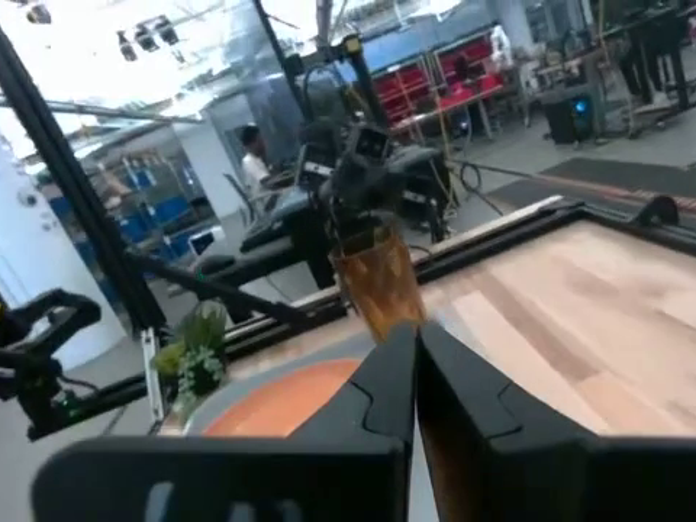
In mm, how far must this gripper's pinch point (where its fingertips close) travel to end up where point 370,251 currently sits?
418

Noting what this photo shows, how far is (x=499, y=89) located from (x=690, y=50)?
6.271 ft

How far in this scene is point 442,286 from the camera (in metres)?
0.76

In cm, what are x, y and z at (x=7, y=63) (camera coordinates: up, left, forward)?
(27.4, 47.0, 67.1)

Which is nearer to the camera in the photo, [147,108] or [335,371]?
[335,371]

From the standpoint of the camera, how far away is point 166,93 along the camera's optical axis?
4.73 meters

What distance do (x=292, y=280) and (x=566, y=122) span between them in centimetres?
445.1

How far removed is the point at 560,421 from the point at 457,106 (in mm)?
5351

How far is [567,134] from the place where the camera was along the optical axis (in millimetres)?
4824

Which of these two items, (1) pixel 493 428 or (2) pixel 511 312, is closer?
(1) pixel 493 428

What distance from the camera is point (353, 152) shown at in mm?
592

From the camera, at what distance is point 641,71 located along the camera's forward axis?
4.41 m

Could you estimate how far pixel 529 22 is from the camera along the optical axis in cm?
482.1

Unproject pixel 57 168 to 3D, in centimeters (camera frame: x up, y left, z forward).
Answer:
(13.7, 43.2, 71.8)

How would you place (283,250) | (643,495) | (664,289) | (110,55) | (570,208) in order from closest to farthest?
(643,495)
(664,289)
(570,208)
(283,250)
(110,55)

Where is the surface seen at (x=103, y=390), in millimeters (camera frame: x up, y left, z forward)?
(-237, 444, 872)

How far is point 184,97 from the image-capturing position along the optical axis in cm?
476.9

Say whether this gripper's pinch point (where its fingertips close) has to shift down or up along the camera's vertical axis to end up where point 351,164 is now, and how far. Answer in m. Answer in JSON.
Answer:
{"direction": "up", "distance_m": 0.138}

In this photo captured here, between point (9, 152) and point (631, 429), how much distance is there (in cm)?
495.4

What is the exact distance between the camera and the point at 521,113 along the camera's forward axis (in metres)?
5.04

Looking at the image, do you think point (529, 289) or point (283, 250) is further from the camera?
point (283, 250)

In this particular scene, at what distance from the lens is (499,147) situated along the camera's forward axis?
5.17 metres

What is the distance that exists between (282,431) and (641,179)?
364.8 centimetres

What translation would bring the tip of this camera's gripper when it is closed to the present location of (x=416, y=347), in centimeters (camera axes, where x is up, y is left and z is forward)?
(0.3, 0.3, -1.8)

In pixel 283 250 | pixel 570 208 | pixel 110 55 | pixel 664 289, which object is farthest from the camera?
pixel 110 55

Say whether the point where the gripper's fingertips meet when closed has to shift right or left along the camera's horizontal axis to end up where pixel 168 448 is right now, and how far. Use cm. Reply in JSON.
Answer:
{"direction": "left", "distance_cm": 2.9}

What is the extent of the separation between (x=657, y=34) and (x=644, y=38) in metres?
0.11
